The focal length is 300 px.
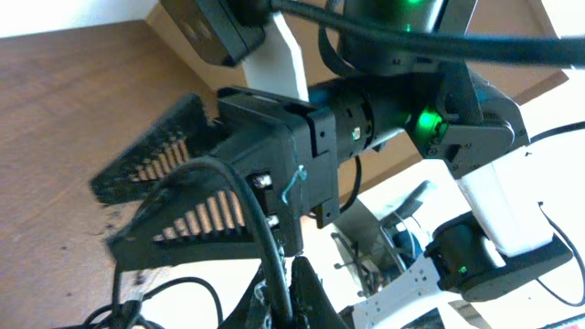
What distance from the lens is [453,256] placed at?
1.282 feet

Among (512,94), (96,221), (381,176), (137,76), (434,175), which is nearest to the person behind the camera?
(96,221)

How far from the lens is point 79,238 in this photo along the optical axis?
0.396 m

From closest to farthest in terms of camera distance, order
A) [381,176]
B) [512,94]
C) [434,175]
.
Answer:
[512,94] → [381,176] → [434,175]

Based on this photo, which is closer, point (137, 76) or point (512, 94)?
point (137, 76)

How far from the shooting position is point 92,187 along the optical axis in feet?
0.517

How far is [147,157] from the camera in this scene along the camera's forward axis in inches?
6.71

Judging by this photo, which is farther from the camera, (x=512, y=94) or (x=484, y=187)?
(x=512, y=94)

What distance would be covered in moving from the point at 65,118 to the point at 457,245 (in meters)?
0.623

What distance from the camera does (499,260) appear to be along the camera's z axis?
35.9cm

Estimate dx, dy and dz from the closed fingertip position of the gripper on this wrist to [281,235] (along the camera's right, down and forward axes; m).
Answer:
(-0.005, -0.001, 0.044)

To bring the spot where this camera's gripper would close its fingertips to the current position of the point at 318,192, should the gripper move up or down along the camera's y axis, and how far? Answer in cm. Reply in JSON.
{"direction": "up", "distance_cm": 2.0}

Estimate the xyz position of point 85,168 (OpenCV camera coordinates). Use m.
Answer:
(-0.323, 0.005, 0.457)

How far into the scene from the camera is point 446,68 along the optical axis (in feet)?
0.616

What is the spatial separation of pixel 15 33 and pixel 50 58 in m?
0.053

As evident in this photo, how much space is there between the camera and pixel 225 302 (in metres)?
0.520

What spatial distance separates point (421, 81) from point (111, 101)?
582 millimetres

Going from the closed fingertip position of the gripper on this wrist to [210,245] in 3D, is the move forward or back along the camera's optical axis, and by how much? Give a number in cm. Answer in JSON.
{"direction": "forward", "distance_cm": 3.2}

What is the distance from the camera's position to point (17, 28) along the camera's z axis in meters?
0.490

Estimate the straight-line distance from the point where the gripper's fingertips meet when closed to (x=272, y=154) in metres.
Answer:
0.047

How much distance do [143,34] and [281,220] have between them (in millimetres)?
854

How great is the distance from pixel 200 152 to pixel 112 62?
0.601 meters

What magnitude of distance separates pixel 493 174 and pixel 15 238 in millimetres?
516

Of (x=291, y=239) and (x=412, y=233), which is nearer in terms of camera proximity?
(x=291, y=239)

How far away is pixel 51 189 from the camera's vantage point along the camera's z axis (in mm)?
404

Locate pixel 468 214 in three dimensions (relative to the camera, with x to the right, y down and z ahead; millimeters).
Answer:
(241, 68, 406)

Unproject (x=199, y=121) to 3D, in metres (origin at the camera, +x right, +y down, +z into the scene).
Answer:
(-0.058, -0.027, 0.184)
